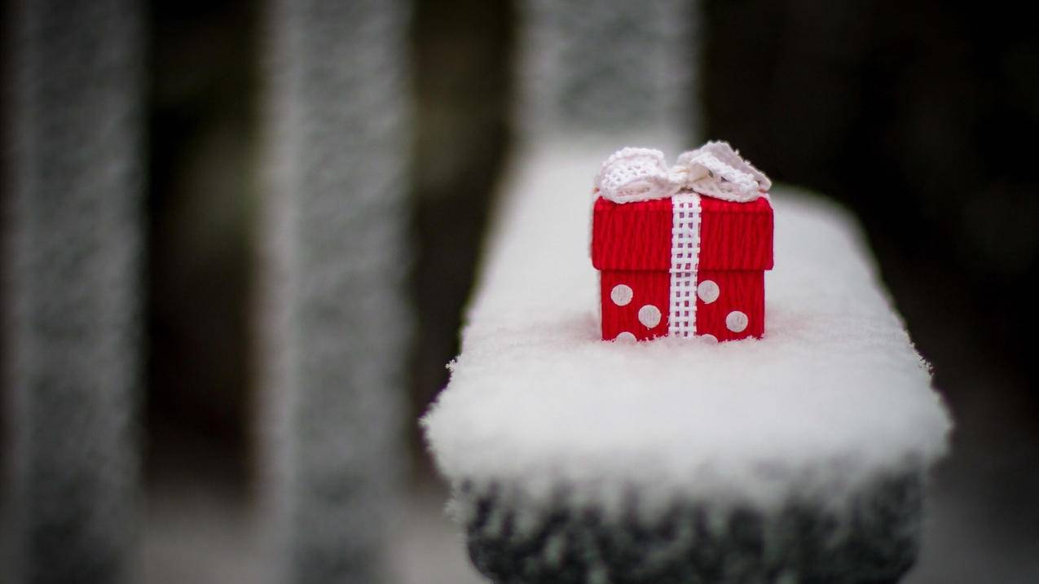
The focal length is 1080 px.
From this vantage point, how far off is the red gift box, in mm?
181 millimeters

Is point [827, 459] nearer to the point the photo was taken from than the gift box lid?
yes

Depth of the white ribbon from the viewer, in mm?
184 millimeters

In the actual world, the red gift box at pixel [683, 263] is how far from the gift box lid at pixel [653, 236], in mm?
7 millimeters

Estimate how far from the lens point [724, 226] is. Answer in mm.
180 millimeters

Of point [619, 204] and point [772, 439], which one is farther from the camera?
point [619, 204]

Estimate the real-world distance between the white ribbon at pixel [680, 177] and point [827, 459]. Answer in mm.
61 millimeters

